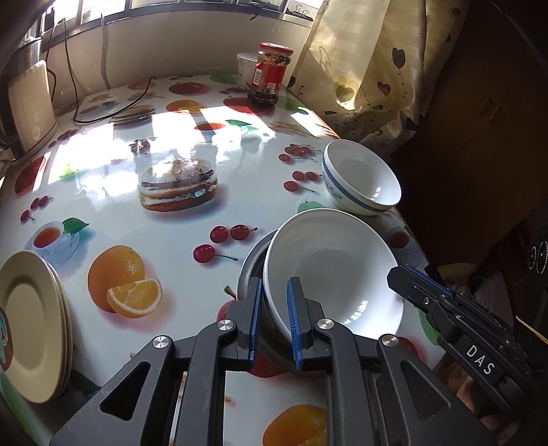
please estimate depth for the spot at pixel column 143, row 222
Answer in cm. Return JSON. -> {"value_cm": 18.6}
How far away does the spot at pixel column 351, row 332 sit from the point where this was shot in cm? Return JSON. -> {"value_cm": 7.2}
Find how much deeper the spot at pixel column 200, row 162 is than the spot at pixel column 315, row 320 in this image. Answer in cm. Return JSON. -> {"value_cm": 16.7}
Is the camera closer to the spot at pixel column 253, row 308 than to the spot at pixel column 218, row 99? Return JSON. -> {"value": true}
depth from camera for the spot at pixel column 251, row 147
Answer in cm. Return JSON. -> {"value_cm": 28.8}
